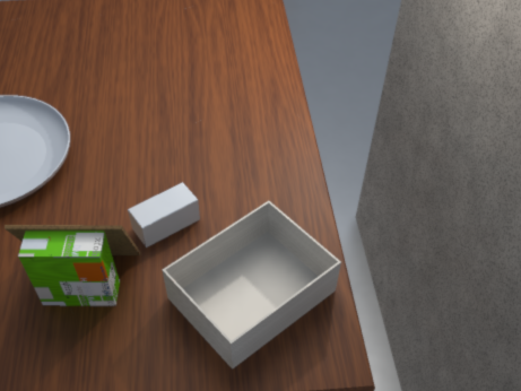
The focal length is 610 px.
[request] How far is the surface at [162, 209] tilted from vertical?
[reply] around 89°
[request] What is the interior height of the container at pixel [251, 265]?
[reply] around 4.9 centimetres
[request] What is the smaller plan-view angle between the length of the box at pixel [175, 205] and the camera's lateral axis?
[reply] around 36°
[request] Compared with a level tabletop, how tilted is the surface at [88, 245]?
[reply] around 0°
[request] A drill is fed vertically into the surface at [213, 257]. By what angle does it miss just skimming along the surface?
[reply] around 0°
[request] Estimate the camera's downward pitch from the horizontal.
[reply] around 47°
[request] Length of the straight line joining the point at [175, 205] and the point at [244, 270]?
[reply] around 10.7 centimetres
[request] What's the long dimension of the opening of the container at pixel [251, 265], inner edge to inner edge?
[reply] around 13.8 centimetres
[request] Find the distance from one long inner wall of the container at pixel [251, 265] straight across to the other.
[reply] around 10.4 centimetres
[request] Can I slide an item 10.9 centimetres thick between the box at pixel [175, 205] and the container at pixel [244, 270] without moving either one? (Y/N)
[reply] N
